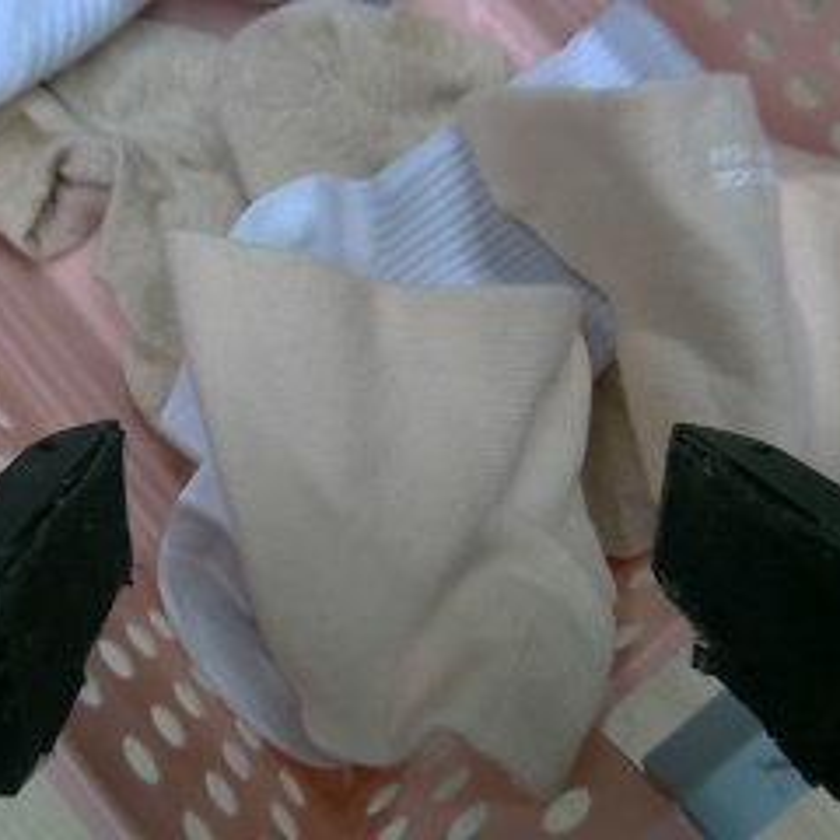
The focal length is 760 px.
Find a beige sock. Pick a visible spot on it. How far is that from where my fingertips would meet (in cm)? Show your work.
Where the fingertips would meet: pixel (384, 463), depth ≈ 11.2 cm
Beige sock: pixel (393, 393), depth ≈ 13.7 cm
Ahead = object depth − fingertip depth = 13.7 − 11.2 = 2.5 cm
Right of the fingertips ≈ 0.4 cm
Down from the fingertips ≈ -1.1 cm
Total distance = √(ahead² + right² + down²) = √(2.5² + 0.4² + (-1.1)²) = 2.8 cm
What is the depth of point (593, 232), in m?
0.148
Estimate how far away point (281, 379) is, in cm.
13.4
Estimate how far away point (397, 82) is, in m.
0.185
